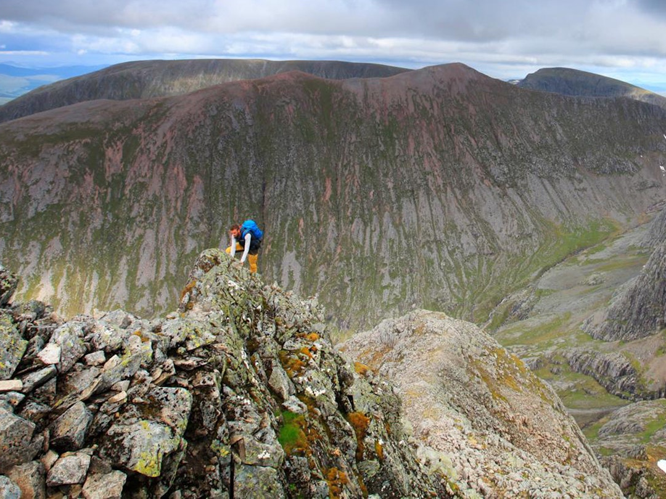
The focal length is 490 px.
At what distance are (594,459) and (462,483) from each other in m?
26.4

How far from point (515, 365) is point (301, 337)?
1733 inches

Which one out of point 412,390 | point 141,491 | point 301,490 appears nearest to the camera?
point 141,491

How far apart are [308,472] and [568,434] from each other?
42.5 metres

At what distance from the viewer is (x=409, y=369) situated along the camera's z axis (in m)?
52.4

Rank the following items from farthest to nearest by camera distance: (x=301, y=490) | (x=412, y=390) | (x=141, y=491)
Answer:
(x=412, y=390) → (x=301, y=490) → (x=141, y=491)

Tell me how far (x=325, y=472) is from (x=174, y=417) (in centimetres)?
608

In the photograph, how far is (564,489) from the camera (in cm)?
3429

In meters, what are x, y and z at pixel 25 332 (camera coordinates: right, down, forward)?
(-7.98, 2.18, 13.52)

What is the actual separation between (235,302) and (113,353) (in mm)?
7450

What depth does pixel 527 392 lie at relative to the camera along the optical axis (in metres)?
52.8

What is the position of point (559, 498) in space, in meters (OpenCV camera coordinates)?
(15.47, 17.04, 32.53)

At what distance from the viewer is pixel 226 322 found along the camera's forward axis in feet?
62.8

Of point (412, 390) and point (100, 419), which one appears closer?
point (100, 419)

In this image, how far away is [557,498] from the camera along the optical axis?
3251 centimetres

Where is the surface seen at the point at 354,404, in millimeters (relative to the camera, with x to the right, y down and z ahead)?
(977, 6883, 21793)

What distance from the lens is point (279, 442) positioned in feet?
52.1

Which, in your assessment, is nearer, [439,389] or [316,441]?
[316,441]

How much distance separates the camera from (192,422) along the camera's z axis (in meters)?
13.9

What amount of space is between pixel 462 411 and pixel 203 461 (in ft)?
115

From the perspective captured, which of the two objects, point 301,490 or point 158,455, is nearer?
point 158,455

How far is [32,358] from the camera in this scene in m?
12.9

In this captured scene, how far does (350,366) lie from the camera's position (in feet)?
78.9
